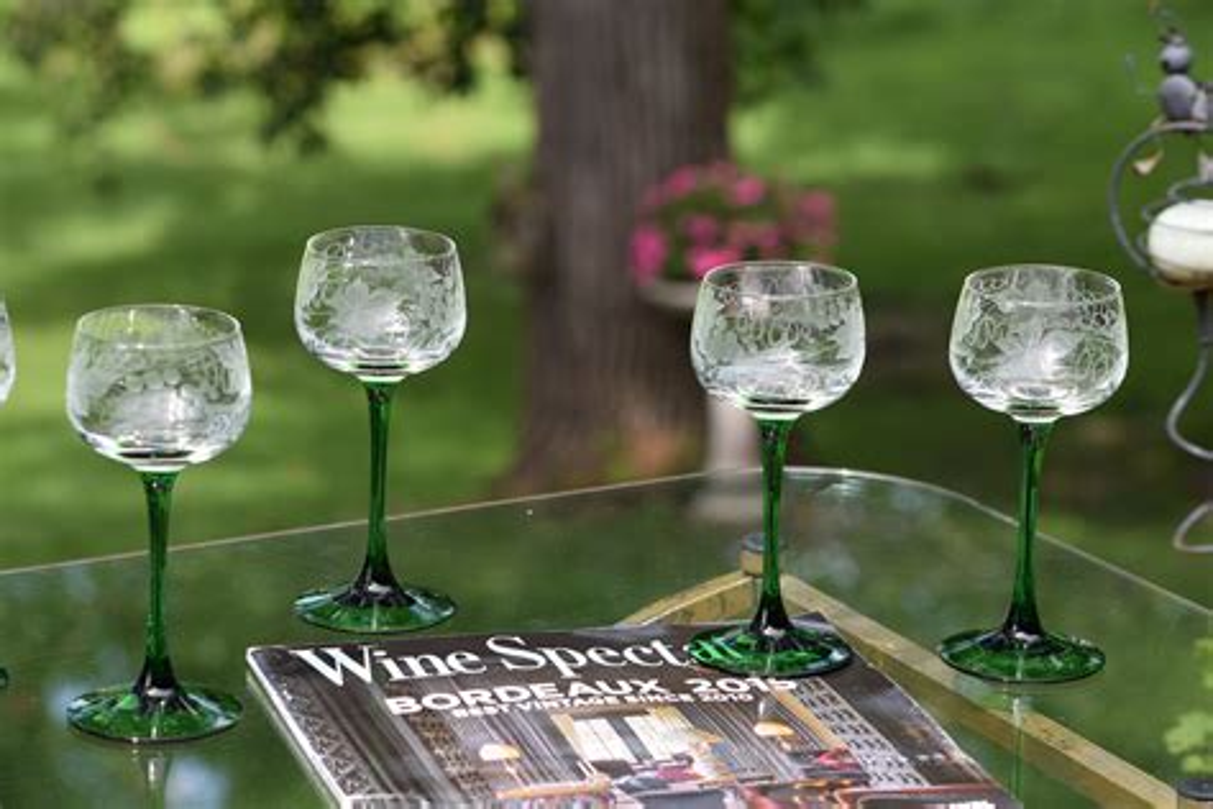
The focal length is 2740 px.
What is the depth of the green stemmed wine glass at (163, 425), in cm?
203.5
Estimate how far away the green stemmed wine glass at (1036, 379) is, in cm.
223.2
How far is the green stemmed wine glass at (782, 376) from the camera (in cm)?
217.4
